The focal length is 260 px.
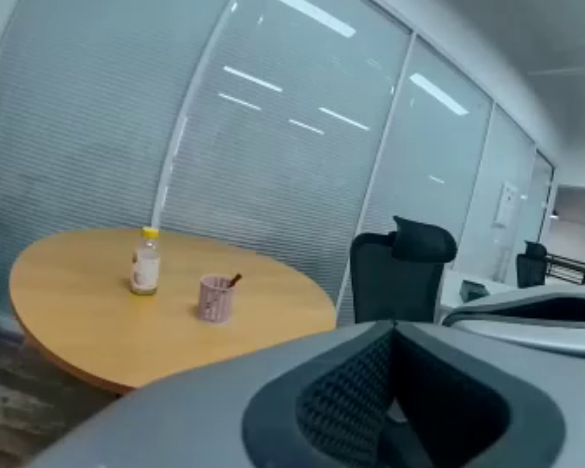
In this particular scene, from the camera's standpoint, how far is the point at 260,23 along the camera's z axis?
3.927 ft

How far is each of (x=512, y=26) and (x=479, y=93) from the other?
1067 mm

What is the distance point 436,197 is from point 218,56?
1719mm

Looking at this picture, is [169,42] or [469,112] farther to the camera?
[469,112]

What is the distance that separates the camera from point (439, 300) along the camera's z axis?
110.1 centimetres

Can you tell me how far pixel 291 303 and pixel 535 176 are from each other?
3277mm

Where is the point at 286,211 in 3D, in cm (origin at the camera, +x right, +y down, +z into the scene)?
(-3.6, -12.6, 152.5)

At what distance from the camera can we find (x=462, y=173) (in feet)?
5.905

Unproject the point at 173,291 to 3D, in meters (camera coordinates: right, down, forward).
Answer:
(-0.353, 0.169, 0.812)

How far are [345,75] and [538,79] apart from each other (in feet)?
8.639

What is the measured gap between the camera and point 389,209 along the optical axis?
5.546 feet

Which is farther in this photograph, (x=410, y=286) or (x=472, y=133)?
(x=472, y=133)

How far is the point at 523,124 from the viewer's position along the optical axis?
6.095ft

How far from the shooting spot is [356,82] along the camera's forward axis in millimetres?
1403

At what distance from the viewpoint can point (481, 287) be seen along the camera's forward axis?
1221 millimetres

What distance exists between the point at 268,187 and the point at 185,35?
2.899ft

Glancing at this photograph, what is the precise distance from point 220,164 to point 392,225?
3.790 ft

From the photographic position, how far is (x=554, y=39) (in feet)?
4.650

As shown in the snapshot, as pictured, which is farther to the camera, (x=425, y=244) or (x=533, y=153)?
(x=533, y=153)

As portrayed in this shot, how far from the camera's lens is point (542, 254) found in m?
1.861

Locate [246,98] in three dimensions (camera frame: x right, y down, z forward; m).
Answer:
(-0.271, -0.680, 1.305)
